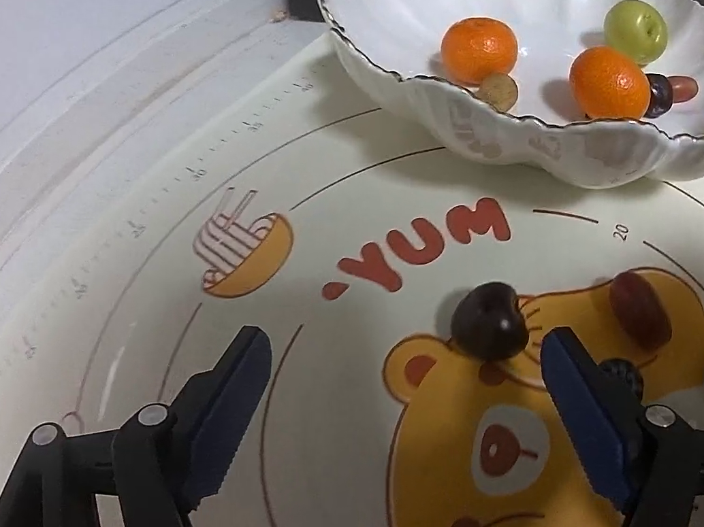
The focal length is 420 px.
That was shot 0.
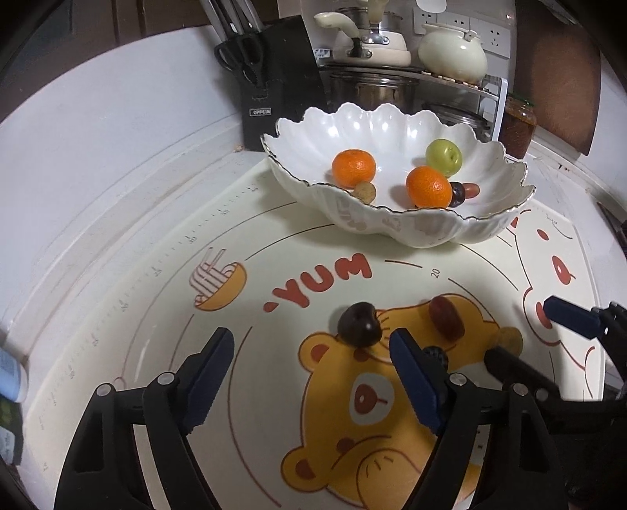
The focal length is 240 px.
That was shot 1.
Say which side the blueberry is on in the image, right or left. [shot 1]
Right.
